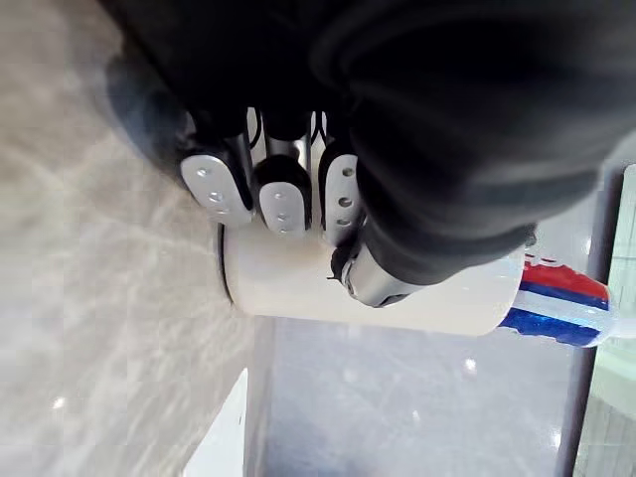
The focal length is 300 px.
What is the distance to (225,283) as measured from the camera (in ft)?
0.447

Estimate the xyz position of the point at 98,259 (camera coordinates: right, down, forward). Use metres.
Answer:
(-0.041, 0.002, 0.054)

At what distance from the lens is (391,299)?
0.098 metres

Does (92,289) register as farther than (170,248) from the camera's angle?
No

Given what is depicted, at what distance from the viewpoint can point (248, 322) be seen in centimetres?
18.4

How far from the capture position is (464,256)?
0.204ft

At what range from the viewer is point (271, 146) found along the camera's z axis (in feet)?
0.319

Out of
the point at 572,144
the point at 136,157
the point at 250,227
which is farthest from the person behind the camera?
the point at 250,227

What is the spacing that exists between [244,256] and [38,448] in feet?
0.301

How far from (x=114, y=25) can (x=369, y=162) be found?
52 millimetres

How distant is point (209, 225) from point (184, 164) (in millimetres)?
34

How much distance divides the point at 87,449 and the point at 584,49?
0.100 meters

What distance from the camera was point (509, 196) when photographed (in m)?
0.050

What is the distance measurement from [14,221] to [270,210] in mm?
68

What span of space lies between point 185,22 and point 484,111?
0.182ft

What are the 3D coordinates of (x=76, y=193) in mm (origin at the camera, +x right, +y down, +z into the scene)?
(-40, -9, 48)

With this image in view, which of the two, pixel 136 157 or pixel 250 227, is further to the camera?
pixel 250 227

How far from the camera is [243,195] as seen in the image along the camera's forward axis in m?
0.100

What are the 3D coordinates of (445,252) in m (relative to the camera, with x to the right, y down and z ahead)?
(0.025, 0.001, 0.063)

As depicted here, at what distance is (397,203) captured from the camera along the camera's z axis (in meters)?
0.061

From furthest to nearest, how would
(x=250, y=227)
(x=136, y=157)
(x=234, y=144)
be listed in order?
(x=250, y=227), (x=234, y=144), (x=136, y=157)

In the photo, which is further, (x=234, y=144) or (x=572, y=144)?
(x=234, y=144)

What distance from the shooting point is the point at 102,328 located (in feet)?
0.185
